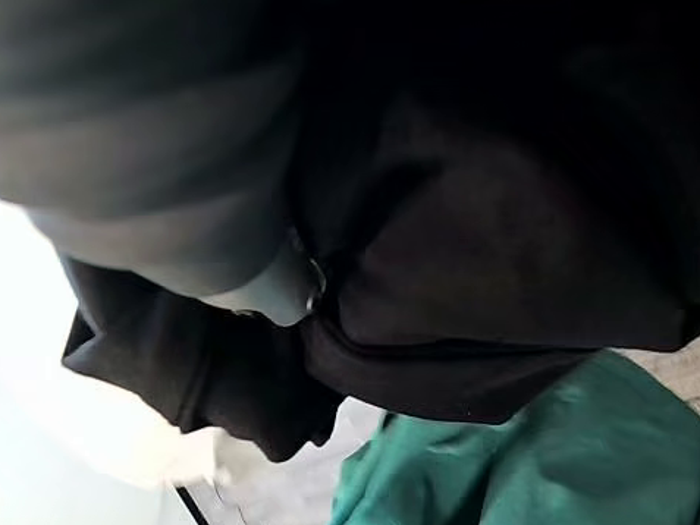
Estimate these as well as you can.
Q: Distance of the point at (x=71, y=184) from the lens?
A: 6.2 cm.
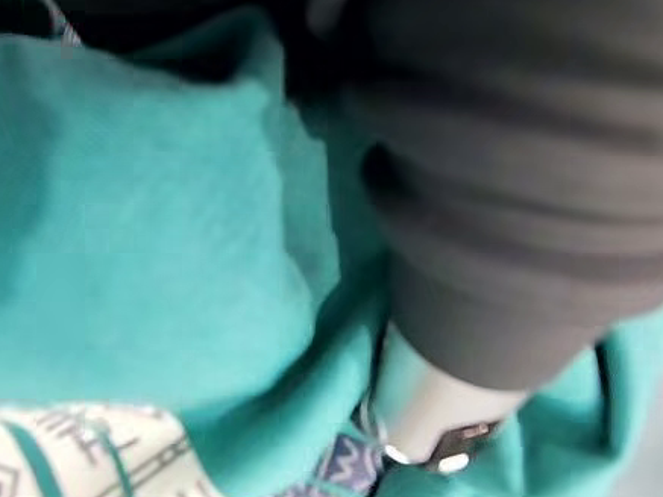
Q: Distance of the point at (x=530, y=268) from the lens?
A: 7.9 cm.
